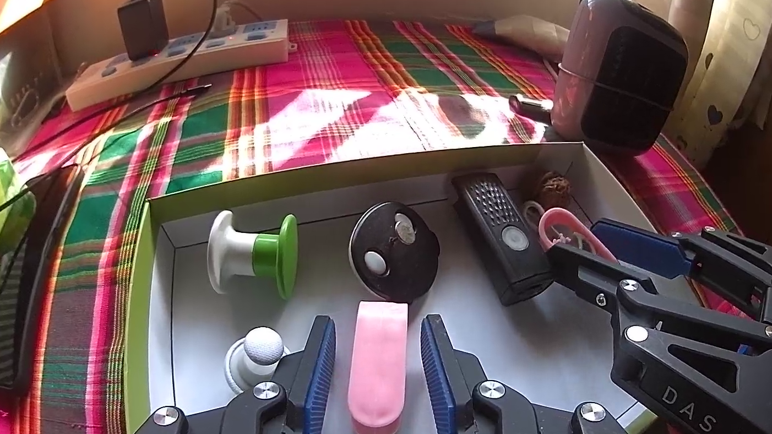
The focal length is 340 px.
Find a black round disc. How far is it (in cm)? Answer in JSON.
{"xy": [409, 253], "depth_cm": 13.9}
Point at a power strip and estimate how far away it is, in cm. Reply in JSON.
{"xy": [253, 44], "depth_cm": 26.1}
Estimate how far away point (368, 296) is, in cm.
14.4
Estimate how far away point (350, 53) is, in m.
0.307
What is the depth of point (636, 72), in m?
0.173
